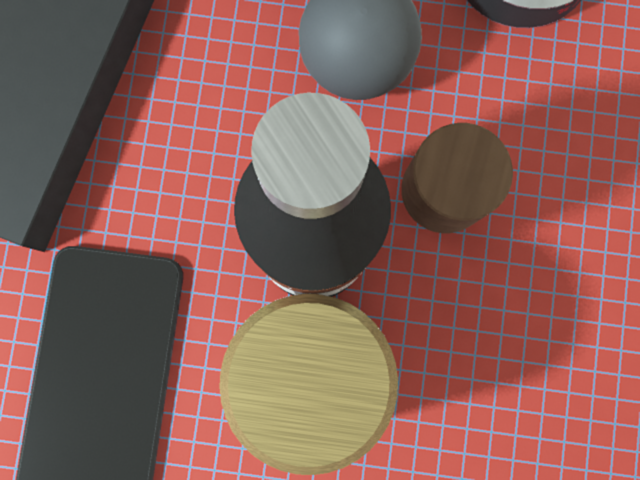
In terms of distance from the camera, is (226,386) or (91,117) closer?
(226,386)

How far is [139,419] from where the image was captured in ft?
1.284

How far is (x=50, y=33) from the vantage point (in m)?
0.391

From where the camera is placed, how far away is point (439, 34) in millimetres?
426

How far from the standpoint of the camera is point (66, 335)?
1.301 ft

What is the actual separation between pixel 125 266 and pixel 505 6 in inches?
10.12

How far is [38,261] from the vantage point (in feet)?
1.343

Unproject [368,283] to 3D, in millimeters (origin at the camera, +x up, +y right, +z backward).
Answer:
(-25, 28, -409)

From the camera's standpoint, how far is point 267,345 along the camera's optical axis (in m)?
0.296

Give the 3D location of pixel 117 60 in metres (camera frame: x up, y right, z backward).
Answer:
(0.102, -0.115, -0.408)

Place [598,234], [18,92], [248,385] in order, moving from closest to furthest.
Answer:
1. [248,385]
2. [18,92]
3. [598,234]

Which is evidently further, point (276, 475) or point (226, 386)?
point (276, 475)

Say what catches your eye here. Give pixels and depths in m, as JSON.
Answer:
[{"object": "ball", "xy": [359, 45], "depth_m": 0.360}, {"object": "bottle", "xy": [311, 186], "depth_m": 0.181}]

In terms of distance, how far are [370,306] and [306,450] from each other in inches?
5.13

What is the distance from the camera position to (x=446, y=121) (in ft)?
1.379

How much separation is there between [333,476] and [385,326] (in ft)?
0.286

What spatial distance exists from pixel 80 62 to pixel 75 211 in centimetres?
8.4

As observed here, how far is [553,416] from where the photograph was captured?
15.78 inches
